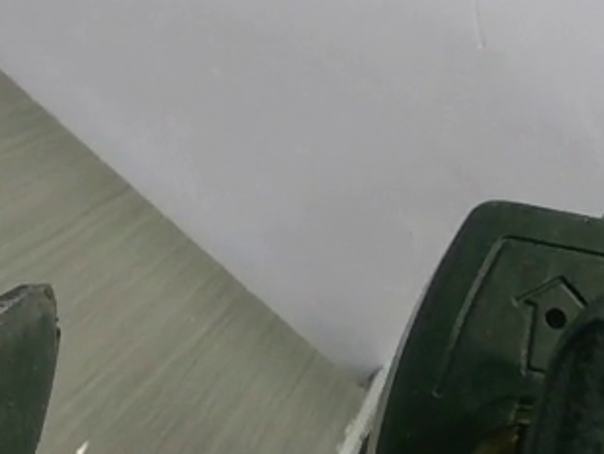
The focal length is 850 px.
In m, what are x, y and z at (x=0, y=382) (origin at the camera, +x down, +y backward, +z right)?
(0.023, -0.123, -0.044)

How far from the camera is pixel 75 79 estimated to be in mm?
829

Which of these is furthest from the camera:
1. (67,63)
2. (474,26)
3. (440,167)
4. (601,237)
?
(67,63)

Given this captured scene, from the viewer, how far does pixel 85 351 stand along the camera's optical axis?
2.048ft

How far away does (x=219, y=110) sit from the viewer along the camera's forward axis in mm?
790

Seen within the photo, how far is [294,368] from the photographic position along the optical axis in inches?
30.11

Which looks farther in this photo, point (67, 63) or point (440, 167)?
point (67, 63)

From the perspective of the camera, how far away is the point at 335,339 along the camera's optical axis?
825mm

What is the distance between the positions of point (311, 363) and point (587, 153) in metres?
0.308

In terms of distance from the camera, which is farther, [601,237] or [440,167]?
[440,167]

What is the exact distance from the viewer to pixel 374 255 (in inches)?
30.99

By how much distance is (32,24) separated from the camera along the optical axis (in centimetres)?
82.4

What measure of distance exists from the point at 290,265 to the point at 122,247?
0.167 meters

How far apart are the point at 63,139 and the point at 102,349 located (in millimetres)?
248

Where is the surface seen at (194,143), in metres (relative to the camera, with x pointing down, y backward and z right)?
(-0.080, -0.809, -0.103)

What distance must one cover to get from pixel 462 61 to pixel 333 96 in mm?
118

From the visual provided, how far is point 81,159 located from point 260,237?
18.5 centimetres

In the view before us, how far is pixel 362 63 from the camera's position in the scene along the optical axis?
73.4cm

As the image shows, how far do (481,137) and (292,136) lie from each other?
0.172m

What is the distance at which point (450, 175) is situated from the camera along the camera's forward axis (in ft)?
2.430

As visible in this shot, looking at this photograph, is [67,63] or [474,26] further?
[67,63]

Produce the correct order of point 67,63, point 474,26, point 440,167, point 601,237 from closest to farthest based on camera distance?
point 601,237
point 474,26
point 440,167
point 67,63

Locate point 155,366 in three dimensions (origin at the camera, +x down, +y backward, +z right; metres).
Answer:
(0.108, -0.659, -0.114)
